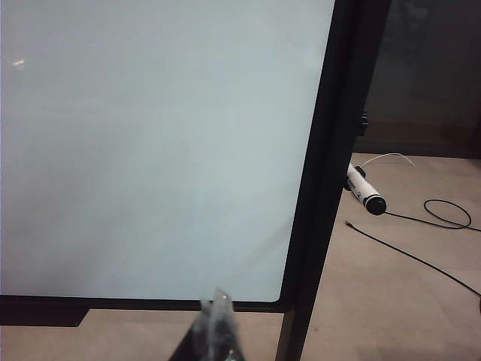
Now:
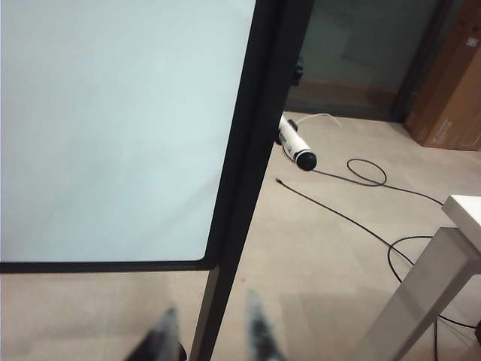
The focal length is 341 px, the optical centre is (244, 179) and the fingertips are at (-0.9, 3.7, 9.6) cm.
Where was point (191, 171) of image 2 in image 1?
[265, 218]
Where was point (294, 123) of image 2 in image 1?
[362, 169]
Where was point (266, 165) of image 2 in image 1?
[336, 210]
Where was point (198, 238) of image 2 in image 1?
[271, 281]
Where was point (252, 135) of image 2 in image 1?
[322, 183]
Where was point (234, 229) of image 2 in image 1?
[308, 271]
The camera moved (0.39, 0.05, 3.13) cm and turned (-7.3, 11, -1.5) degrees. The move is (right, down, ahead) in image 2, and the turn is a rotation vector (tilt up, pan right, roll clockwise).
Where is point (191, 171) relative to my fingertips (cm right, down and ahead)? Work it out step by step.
Match in image 1: (265, 218)
Lens distortion: small
Corrected for the turn = (265, 218) rotated by (7.3, -11, 1.5) degrees = (199, 174)
Parallax in x = 199 - 191 = 8 px, too small to triangulate
Depth by eye ≈ 30.1 cm
Right of the camera = (x - centre x) · depth / focal length = (191 - 244) · 30.1 / 341 = -4.7 cm
Down from the camera = (y - centre y) · depth / focal length = (171 - 179) · 30.1 / 341 = -0.7 cm
From the fingertips = (right, down, depth) - fingertips = (-4.7, -0.7, 30.1) - (-0.9, 3.7, 9.6) = (-3.8, -4.4, 20.5) cm
Would closing now pinch that exact spot? no
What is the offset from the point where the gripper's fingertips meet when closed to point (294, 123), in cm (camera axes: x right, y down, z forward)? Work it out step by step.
Match in image 1: (362, 169)
Lens distortion: small
Corrected for the turn = (362, 169) rotated by (7.3, -11, 1.5) degrees = (294, 129)
Parallax in y = 129 - 123 = 6 px, too small to triangulate
Depth by eye ≈ 29.9 cm
Right of the camera = (x - centre x) · depth / focal length = (294 - 244) · 29.9 / 341 = 4.4 cm
Down from the camera = (y - centre y) · depth / focal length = (123 - 179) · 29.9 / 341 = -4.9 cm
From the fingertips = (right, down, depth) - fingertips = (4.4, -4.9, 29.9) - (-0.9, 3.7, 9.6) = (5.3, -8.6, 20.3) cm
Would closing now pinch that exact spot? no
